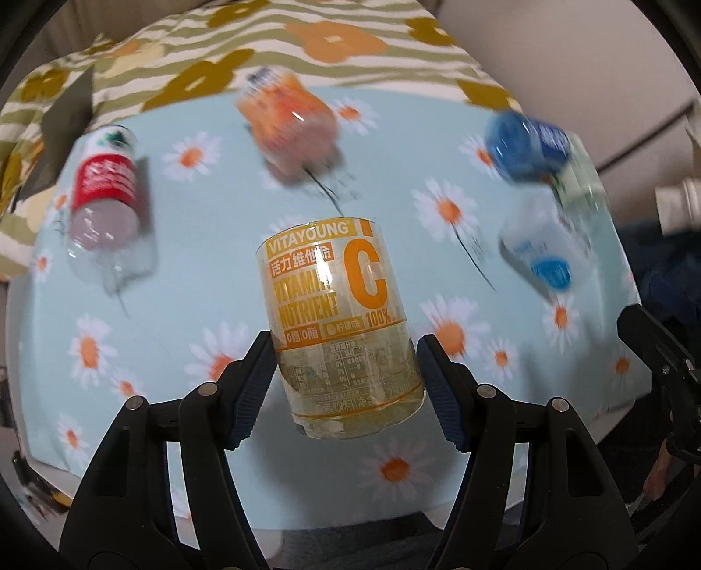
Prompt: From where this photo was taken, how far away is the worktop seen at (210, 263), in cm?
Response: Somewhere near 17.3 cm.

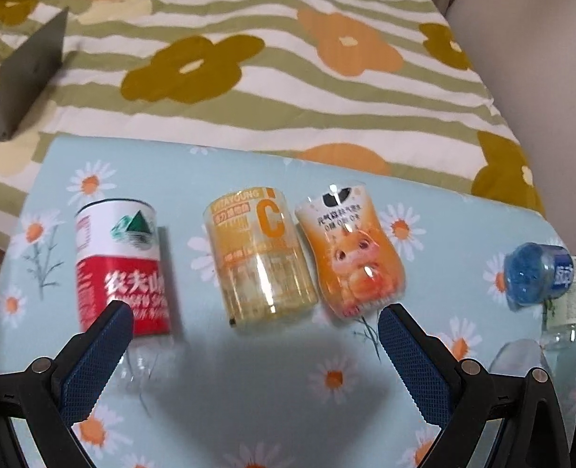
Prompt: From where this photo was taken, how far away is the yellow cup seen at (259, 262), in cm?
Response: Somewhere near 16.6 cm.

